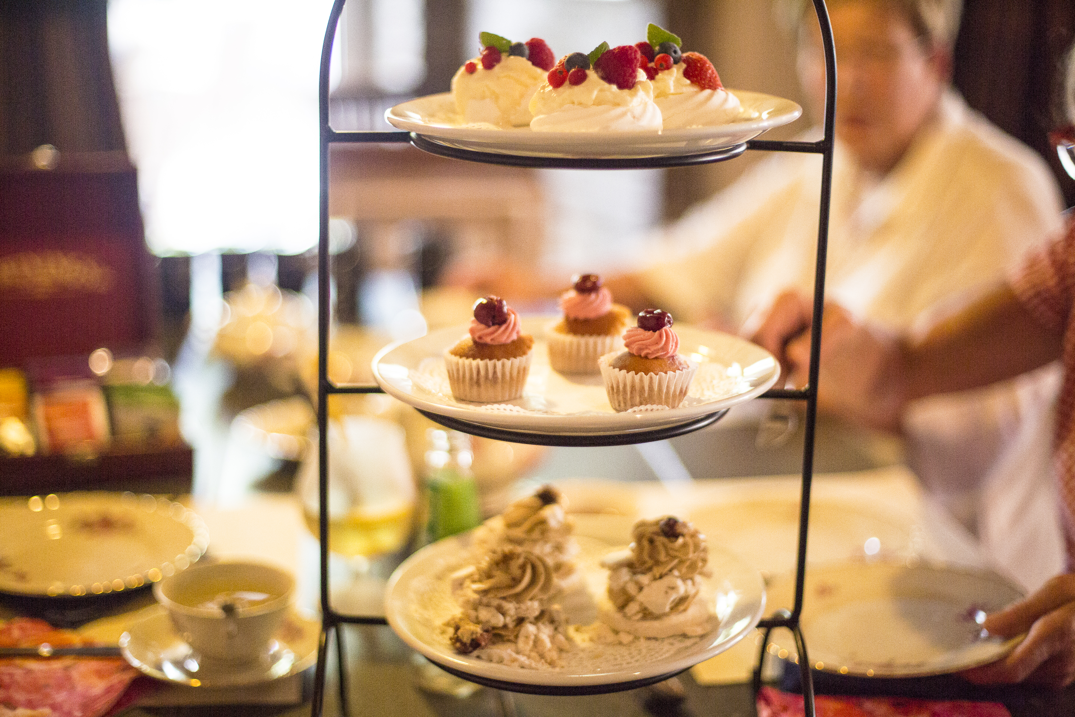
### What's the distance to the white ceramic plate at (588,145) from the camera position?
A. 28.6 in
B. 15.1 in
A

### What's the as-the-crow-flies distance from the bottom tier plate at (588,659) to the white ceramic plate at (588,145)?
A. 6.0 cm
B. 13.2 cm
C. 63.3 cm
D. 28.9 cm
D

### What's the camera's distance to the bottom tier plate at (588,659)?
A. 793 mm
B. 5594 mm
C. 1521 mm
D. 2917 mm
A

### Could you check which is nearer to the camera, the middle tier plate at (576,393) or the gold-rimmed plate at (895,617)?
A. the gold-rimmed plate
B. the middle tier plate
B

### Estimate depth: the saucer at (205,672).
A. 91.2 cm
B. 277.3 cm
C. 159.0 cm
A

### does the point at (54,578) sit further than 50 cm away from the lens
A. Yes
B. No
A

